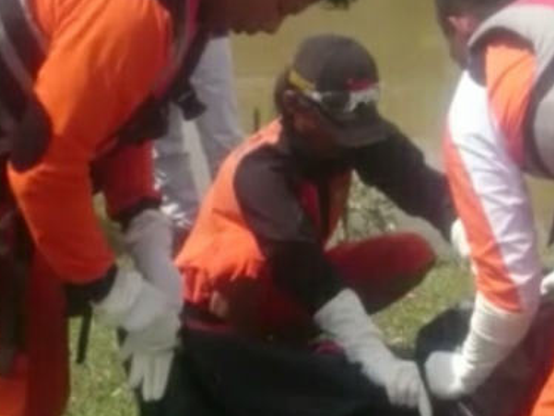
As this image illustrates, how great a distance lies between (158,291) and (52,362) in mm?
410

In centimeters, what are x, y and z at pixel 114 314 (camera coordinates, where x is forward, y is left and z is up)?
(260, 28, -19)

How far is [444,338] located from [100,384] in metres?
1.18

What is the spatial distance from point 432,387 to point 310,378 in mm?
273

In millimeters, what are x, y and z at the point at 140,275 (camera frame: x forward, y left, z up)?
(2921, 266, -131)

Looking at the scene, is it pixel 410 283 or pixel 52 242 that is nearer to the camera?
pixel 52 242

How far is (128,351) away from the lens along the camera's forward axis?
2.69m

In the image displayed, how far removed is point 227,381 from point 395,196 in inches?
39.1

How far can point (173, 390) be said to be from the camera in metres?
2.71

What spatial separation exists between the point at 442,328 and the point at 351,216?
2094mm

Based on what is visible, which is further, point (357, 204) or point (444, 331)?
point (357, 204)

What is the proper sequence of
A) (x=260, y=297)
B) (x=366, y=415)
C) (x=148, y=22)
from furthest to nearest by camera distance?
(x=260, y=297), (x=366, y=415), (x=148, y=22)

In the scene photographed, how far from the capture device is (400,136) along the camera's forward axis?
3511 mm

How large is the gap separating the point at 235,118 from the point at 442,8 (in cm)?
149

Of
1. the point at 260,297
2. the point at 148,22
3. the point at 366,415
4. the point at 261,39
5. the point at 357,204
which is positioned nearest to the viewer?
the point at 148,22

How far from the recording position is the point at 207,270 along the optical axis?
132 inches

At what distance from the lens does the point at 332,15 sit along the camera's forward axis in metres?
10.9

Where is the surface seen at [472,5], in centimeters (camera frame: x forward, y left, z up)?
(308, -40, 42)

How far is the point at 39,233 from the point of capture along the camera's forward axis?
8.16 ft

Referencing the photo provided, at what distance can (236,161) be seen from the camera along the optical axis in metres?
3.37

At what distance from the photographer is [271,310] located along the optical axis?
11.1ft

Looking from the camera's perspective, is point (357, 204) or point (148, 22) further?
point (357, 204)

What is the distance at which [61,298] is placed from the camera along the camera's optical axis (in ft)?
9.55
